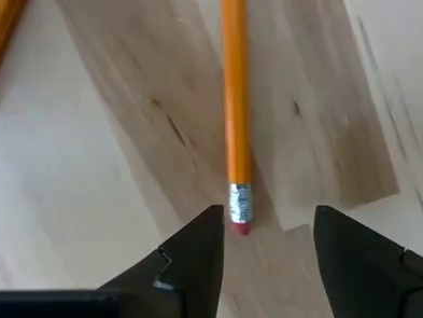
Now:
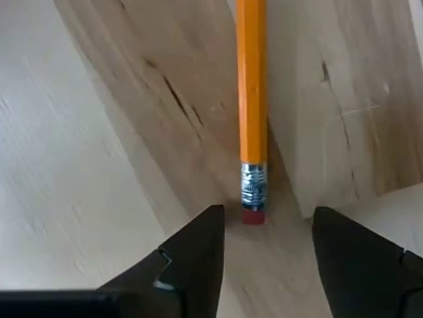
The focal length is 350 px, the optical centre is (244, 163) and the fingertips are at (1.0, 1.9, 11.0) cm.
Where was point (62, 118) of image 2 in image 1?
[81, 148]
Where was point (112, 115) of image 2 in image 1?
[123, 145]
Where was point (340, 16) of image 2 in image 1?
[306, 64]
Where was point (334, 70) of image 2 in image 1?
[303, 107]
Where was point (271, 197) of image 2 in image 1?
[255, 211]
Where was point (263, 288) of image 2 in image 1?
[250, 295]
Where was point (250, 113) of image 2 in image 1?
[236, 141]
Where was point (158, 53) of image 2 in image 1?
[162, 94]
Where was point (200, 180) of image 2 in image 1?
[195, 198]
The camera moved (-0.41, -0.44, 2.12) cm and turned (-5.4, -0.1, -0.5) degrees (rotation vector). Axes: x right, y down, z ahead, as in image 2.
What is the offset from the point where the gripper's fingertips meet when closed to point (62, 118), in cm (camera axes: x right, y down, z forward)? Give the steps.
Same point in image 1: (81, 148)
Lens distortion: small
Without the rotation = (81, 148) rotated by (5.4, 0.1, 0.5) degrees = (81, 113)
Parallax in x = 81 - 62 = 19 px
Pixels from centre = 81 - 244 = -163 px
Depth = (focal length * move right - pixels from centre * move ahead) / parallax = (350 * (-0.41) - (-163) * 2.12) / 19 = (-143.5 - (-345.56)) / 19 = 202.06 / 19 = 10.6 cm
Right of the camera = (x - centre x) * depth / focal length = (62 - 244) * 10.6 / 350 = -5.5 cm
Down from the camera = (y - centre y) * depth / focal length = (118 - 163) * 10.6 / 350 = -1.4 cm
From the fingertips = (right, down, depth) - fingertips = (-5.5, -1.4, 10.6) - (1.0, 1.9, 11.0) = (-6.5, -3.3, -0.4) cm
Is that point where the fingertips would close? no
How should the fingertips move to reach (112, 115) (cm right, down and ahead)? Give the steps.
Same point in image 1: (123, 145)
Lens distortion: small
Without the rotation = (123, 145) rotated by (5.4, 0.1, 0.5) degrees = (123, 111)
Parallax in x = 123 - 112 = 11 px
Pixels from centre = 123 - 244 = -121 px
Depth = (focal length * move right - pixels from centre * move ahead) / parallax = (350 * (-0.41) - (-121) * 2.12) / 11 = (-143.5 - (-256.52)) / 11 = 113.02 / 11 = 10.3 cm
Right of the camera = (x - centre x) * depth / focal length = (112 - 244) * 10.3 / 350 = -3.9 cm
Down from the camera = (y - centre y) * depth / focal length = (115 - 163) * 10.3 / 350 = -1.4 cm
From the fingertips = (right, down, depth) - fingertips = (-3.9, -1.4, 10.3) - (1.0, 1.9, 11.0) = (-4.9, -3.3, -0.7) cm
Is that point where the fingertips would close? no
